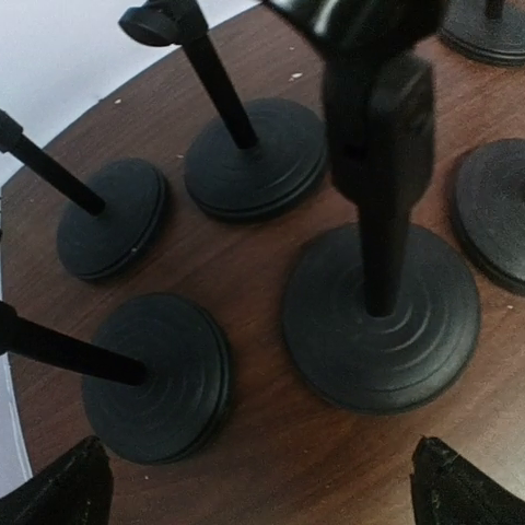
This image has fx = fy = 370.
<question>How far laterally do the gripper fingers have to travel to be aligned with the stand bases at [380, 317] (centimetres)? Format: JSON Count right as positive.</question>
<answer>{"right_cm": 6}</answer>
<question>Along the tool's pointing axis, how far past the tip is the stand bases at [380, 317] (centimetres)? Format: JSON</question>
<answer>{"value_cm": 9}</answer>
